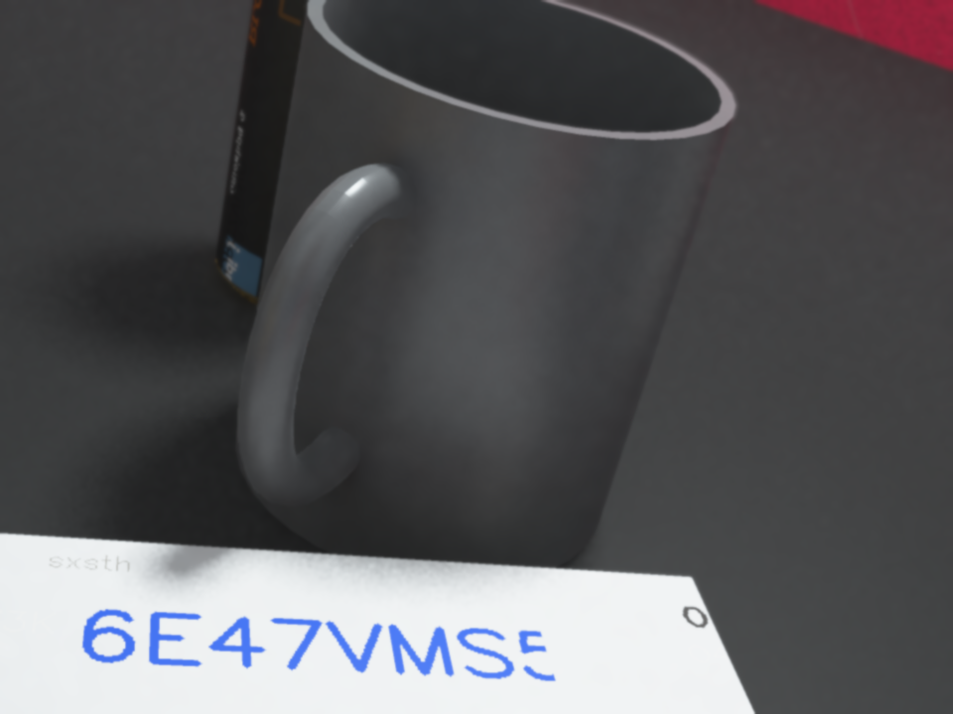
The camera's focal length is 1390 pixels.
Tell me if pixel (240, 234) is nearer to the camera than 60 cm. True or false?
Answer: true
Find the distance between the mug at (469, 273) and the camera. Roughly is fine.
Answer: around 26 cm
Give me the range from the camera to pixel (623, 476). Roughly is fine.
Answer: around 35 cm
What's the as-the-crow-flies distance from the mug at (469, 273) to pixel (240, 234)? Roughly is fine.
Answer: around 13 cm
Tell me how far into the scene pixel (173, 234) sits, measured from the camera. Roughly is fine.
Answer: around 41 cm
Ranking pixel (412, 365) and pixel (491, 78) by distance from the camera, which comes out farther?
Answer: pixel (491, 78)
dist pixel (355, 115) to pixel (740, 493)? Roughly is fine.
Answer: around 15 cm
Distance from pixel (623, 476) to pixel (412, 365)? Roughly is fine.
Answer: around 10 cm
